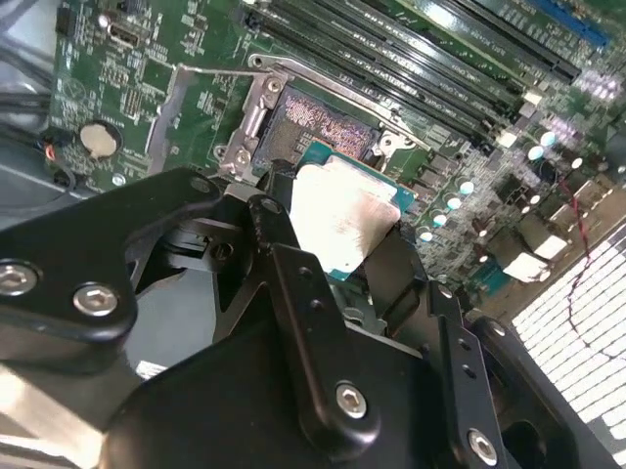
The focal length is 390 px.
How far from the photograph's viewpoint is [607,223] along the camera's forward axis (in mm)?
216

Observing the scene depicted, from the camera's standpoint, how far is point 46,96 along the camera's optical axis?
0.225 metres

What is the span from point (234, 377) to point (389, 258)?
0.089 metres

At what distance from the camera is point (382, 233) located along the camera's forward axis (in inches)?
5.87

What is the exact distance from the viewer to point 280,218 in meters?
0.108

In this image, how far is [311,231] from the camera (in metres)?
0.149

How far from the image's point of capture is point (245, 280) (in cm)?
9.8

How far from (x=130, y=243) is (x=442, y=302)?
8.5 centimetres

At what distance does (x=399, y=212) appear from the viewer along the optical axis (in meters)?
0.144

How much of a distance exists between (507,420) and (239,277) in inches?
3.05

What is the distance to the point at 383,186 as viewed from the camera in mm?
139

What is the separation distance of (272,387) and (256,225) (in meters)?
0.045

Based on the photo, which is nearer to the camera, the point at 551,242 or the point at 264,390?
the point at 264,390

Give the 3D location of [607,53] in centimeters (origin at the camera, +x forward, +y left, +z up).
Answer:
(19.4, -15.0, 9.1)

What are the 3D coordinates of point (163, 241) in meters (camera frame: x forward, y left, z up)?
(0.099, 0.037, -0.002)

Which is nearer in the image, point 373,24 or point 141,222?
point 141,222

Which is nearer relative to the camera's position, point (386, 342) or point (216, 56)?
point (386, 342)

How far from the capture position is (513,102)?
0.203 metres

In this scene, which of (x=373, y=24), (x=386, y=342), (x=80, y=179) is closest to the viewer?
(x=386, y=342)

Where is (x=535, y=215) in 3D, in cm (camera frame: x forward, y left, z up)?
(24.3, -14.2, 1.1)

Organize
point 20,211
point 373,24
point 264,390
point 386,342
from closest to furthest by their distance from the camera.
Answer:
point 264,390
point 386,342
point 373,24
point 20,211

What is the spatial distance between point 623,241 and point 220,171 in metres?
0.229

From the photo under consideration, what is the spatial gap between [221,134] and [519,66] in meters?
0.163
